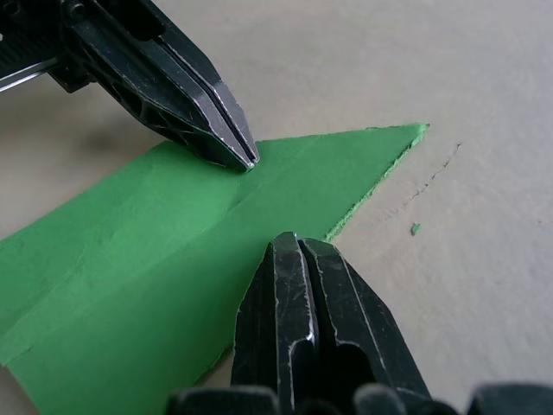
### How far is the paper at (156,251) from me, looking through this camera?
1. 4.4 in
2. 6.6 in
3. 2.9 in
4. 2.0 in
1. 4.4 in

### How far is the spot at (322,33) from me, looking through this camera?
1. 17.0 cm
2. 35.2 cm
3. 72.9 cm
1. 17.0 cm

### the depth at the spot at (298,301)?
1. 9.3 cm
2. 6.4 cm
2. 6.4 cm

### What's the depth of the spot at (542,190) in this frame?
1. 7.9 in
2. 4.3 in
2. 4.3 in

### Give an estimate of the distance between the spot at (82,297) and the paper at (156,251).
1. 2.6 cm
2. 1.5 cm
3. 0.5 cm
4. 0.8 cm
1. 2.6 cm

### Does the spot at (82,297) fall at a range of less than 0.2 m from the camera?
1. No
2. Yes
2. Yes

